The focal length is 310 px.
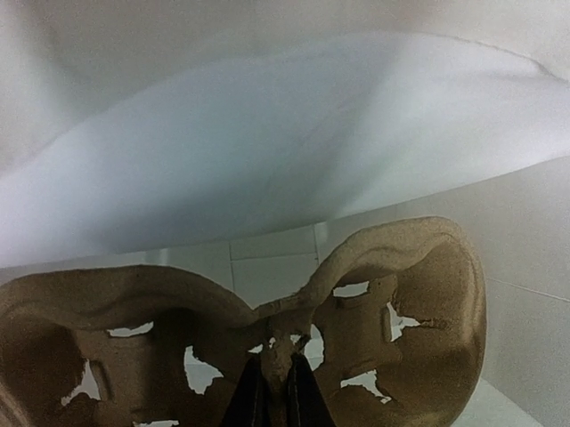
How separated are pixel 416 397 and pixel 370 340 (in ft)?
0.129

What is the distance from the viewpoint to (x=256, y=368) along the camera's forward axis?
0.082m

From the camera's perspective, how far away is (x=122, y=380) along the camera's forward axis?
104 mm

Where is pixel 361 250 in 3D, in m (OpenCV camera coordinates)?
(0.028, 0.012, 0.102)

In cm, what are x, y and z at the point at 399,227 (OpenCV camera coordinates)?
(4.4, 0.5, 10.7)

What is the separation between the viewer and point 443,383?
11.7 centimetres

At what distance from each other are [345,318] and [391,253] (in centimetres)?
4.2

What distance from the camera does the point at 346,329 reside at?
0.133 meters

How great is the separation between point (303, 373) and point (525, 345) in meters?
0.324

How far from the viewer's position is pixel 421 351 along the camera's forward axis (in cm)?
12.9

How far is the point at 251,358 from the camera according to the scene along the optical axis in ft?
0.291

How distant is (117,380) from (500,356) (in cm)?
33.9

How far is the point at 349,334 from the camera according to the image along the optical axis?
0.133 m

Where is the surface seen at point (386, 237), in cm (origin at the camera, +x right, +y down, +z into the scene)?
(3.9, 0.9, 10.5)

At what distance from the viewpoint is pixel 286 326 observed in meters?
0.095

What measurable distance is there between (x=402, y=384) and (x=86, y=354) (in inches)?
5.77

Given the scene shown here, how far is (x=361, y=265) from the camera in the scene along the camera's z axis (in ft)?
0.354
